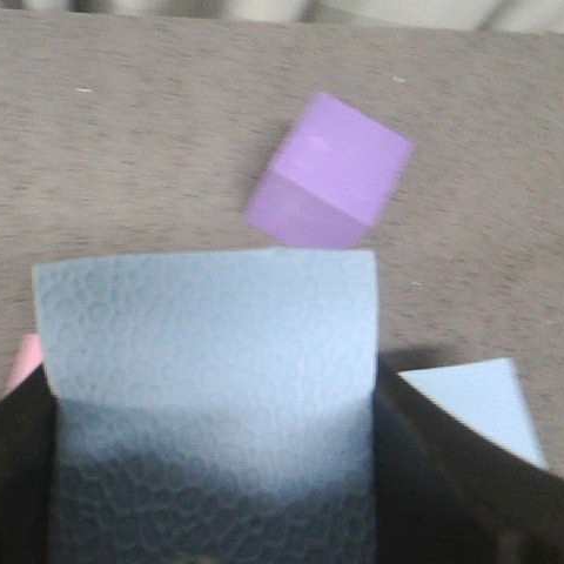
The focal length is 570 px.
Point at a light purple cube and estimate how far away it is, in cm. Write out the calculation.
Position in the image: (329, 182)
Edge pixels: (277, 152), (381, 211)
Apparent size = √((381 − 277)² + (211 − 152)²) = 120 px
Real size ≈ 6.0 cm
Distance = focal length × real size ÷ apparent size = 570 × 6.0 ÷ 120 = 28.5 cm
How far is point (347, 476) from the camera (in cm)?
9.4
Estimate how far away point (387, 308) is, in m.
0.339
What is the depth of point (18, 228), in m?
0.315
